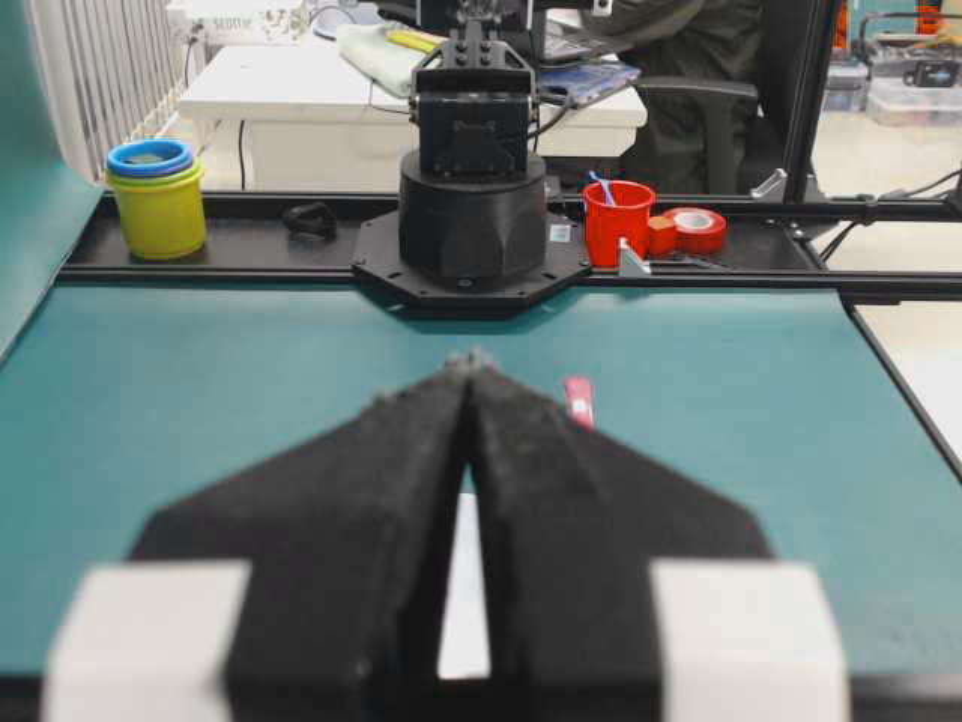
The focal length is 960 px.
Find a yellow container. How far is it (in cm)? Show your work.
Position in the image: (155, 200)
Edges: (156, 179), (166, 260)
Span in the image = √((166 − 156)² + (260 − 179)²) = 82 px
True span ≈ 7.2 cm
Depth = focal length × true span / span in the image = 960 × 7.2 / 82 = 84.3 cm
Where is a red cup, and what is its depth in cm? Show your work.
Position in the image: (620, 223)
Edges: (585, 224), (648, 224)
Span in the image = 648 − 585 = 63 px
True span ≈ 5.5 cm
Depth = focal length × true span / span in the image = 960 × 5.5 / 63 = 83.8 cm
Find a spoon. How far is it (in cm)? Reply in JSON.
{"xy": [580, 400], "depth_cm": 64.9}
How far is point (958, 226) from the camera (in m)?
1.04
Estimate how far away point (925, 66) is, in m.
3.81
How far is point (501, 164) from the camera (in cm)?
73.7
